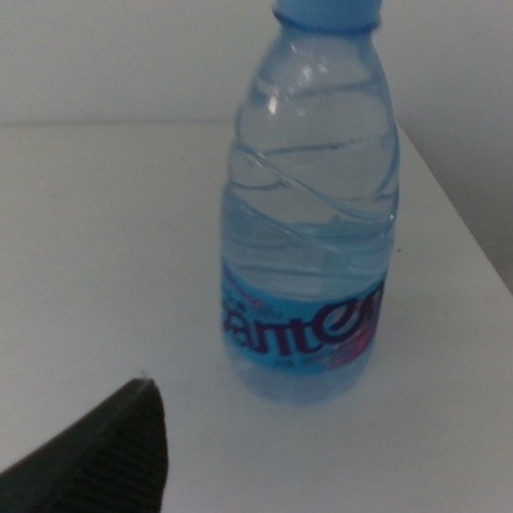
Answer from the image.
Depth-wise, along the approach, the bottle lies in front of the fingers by 0.104 meters.
